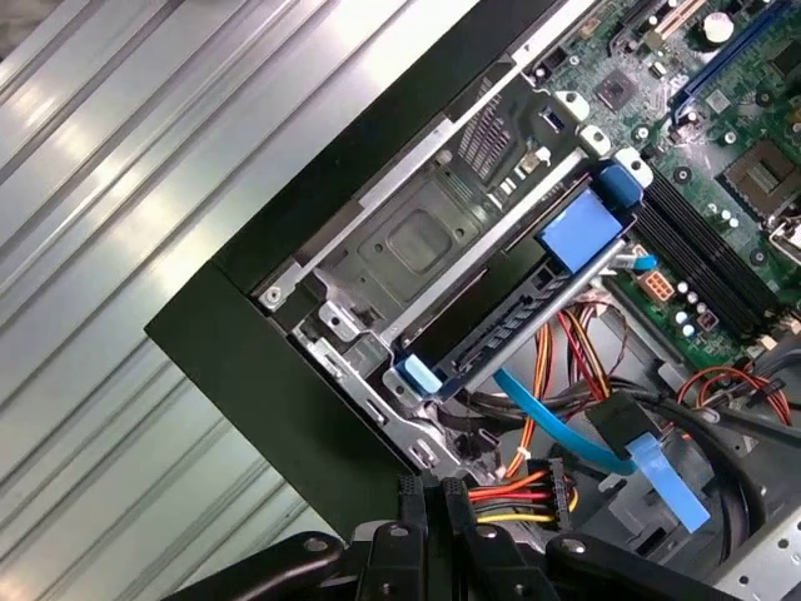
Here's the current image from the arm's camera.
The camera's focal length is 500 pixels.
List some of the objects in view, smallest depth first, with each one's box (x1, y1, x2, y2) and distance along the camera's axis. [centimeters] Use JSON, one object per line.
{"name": "black power connector", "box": [527, 458, 572, 532], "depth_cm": 17.1}
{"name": "black RAM slot", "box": [635, 172, 782, 338], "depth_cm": 32.6}
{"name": "green motherboard", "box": [533, 0, 801, 368], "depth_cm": 32.7}

